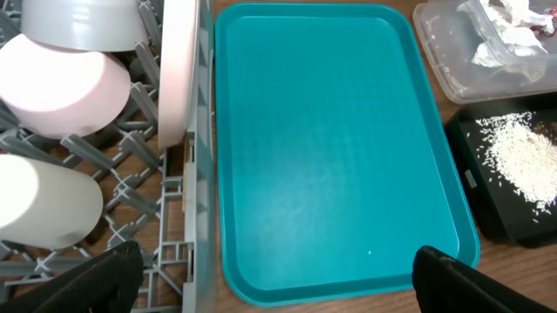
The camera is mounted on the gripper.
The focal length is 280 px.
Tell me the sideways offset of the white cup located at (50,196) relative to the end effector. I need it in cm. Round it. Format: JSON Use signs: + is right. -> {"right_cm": -18}
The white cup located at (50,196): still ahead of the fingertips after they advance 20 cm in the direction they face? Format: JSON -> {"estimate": false}
